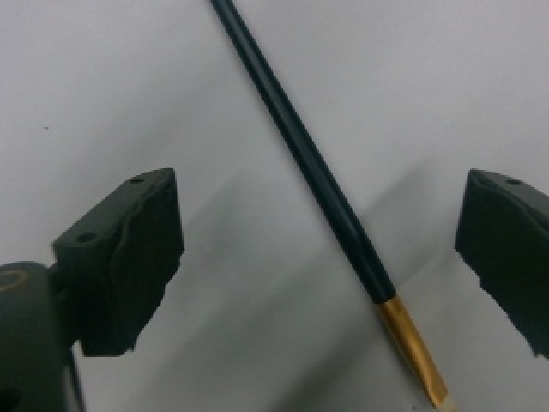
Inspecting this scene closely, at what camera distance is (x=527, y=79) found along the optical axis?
0.343 feet

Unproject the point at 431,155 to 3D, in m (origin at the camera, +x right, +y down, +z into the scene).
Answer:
(0.047, -0.015, 0.108)

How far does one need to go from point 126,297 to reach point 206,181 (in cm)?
4.8

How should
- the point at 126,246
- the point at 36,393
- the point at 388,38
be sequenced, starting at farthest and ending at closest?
the point at 388,38 > the point at 126,246 > the point at 36,393

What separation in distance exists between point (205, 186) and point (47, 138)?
0.050 meters

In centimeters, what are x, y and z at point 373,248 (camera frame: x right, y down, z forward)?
(2.9, 1.2, 10.9)

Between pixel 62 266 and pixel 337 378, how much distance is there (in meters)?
0.083

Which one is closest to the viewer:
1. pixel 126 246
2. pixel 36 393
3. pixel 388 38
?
pixel 36 393

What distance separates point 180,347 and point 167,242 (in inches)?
1.65

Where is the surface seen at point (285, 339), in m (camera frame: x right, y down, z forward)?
(0.004, 0.040, 0.113)

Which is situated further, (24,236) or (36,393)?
(24,236)

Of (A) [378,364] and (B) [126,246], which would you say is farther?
(A) [378,364]

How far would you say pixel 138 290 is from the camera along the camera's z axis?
7.8cm

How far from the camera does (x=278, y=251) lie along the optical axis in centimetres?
11.2

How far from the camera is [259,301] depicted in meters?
0.113

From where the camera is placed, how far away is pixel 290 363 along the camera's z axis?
11.3cm

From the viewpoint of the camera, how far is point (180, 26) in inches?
4.41

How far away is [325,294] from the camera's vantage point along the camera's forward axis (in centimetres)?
11.2

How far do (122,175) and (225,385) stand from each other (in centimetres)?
7.1

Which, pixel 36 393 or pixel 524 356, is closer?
pixel 36 393

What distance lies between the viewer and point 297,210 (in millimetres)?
111

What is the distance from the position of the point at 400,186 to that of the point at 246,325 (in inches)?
2.46

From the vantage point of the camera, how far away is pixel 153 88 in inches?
4.46
